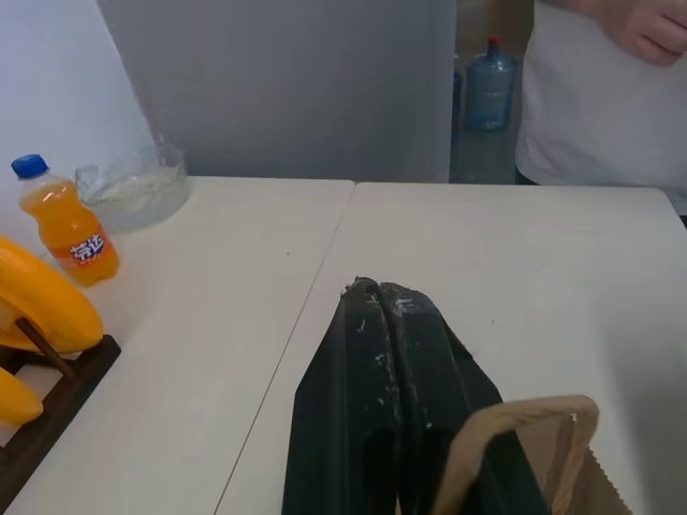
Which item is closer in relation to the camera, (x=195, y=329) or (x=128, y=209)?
(x=195, y=329)

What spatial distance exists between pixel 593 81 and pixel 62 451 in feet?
2.168

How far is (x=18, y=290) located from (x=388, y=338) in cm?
32.4

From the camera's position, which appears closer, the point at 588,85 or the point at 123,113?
the point at 588,85

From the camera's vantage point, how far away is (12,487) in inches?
12.70

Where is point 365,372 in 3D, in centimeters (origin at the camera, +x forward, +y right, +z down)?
(6.4, 0.3, 1.7)

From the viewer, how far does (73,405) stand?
0.373 meters

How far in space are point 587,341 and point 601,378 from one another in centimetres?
3.6

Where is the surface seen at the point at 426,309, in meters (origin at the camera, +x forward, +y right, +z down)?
(0.078, 0.015, 0.009)

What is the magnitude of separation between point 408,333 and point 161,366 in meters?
0.398

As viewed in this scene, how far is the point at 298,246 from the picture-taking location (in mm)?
526

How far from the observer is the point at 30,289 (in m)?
0.293

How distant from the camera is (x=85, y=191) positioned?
630 mm

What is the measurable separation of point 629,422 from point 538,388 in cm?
6.4

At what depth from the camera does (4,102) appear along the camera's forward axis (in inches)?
20.39

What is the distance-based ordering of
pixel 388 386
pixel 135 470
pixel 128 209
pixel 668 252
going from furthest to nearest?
1. pixel 128 209
2. pixel 668 252
3. pixel 135 470
4. pixel 388 386

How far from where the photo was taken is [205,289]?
487 millimetres

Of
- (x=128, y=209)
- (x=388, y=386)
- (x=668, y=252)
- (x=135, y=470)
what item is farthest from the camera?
(x=128, y=209)

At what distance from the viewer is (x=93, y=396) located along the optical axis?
0.391 m

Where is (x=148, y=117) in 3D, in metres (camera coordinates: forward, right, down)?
(0.745, -0.349, -0.253)

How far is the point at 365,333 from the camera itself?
2.78 inches

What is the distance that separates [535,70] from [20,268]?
59.8cm
